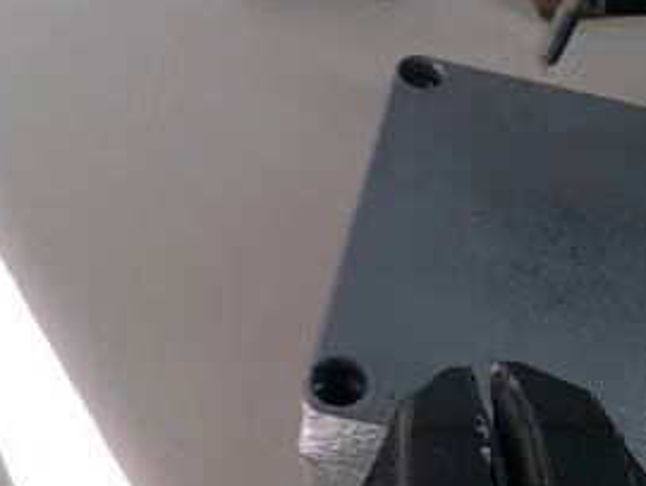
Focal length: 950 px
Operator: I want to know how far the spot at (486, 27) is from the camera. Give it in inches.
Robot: 10.2in
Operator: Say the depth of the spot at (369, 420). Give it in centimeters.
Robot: 12.2cm
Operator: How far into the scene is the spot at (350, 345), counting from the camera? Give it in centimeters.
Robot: 12.8cm
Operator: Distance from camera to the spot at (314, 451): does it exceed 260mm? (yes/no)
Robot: no
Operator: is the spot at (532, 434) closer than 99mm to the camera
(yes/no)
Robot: yes
